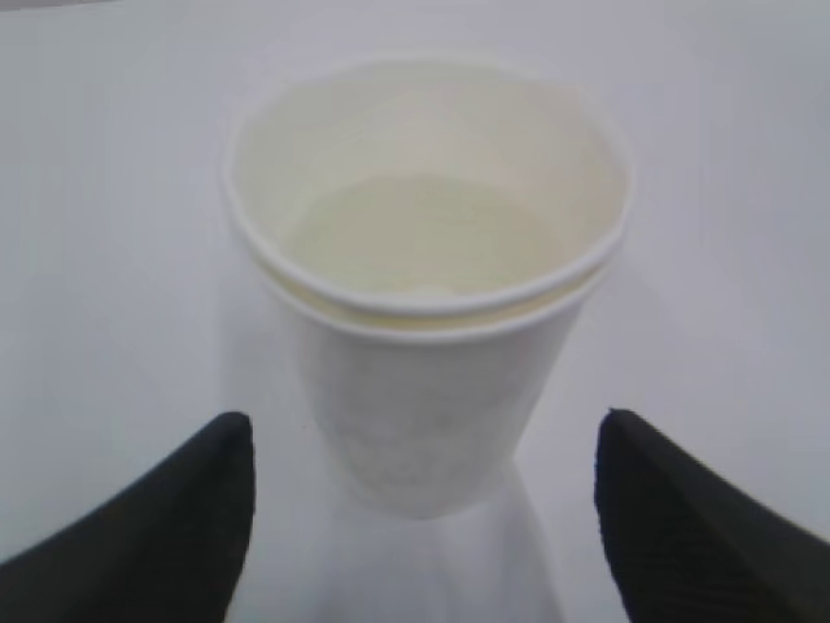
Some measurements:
how far ahead of the gripper tips is the cup near column 426, row 278 along its axis
A rough figure will do.
=> 0.06 metres
